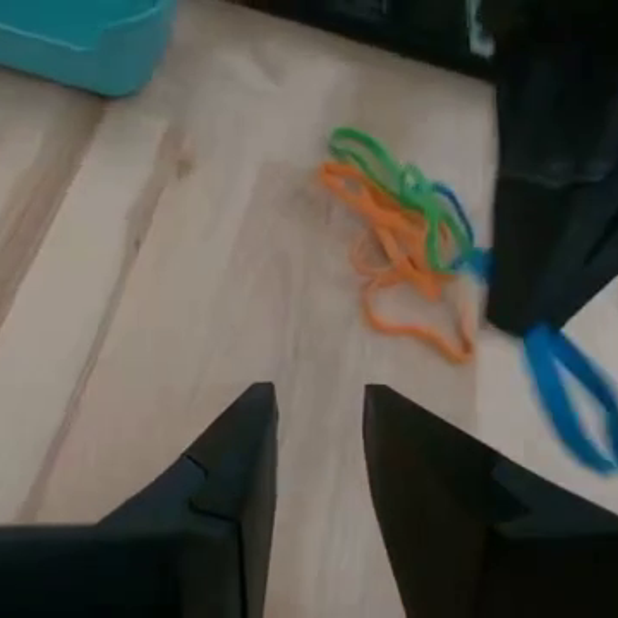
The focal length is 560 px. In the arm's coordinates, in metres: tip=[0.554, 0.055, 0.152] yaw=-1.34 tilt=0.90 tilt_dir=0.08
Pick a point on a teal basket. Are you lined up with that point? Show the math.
Teal basket: at (88, 43)
Spot straight below the gripper: (226, 530)
Gap right in the image ≈ -0.089 m
Gap up in the image ≈ 0.226 m
Image right, in the arm's axes = (cos(yaw), sin(yaw)) = (cos(-1.34), sin(-1.34)) = (0.229, -0.973)
Image up, in the arm's axes = (-sin(yaw), cos(yaw)) = (0.973, 0.229)
Move = gap right × image right + gap up × image up = -0.089 × (0.229, -0.973) + 0.226 × (0.973, 0.229) = (0.200, 0.138) m
Goal = tip + move = (0.554, 0.055) + (0.200, 0.138) = (0.754, 0.193) m
Distance to move = √(0.200² + 0.138²) = 0.243 m
Lined up (within 0.02 m)? 0.243 ≥ 0.02, so no
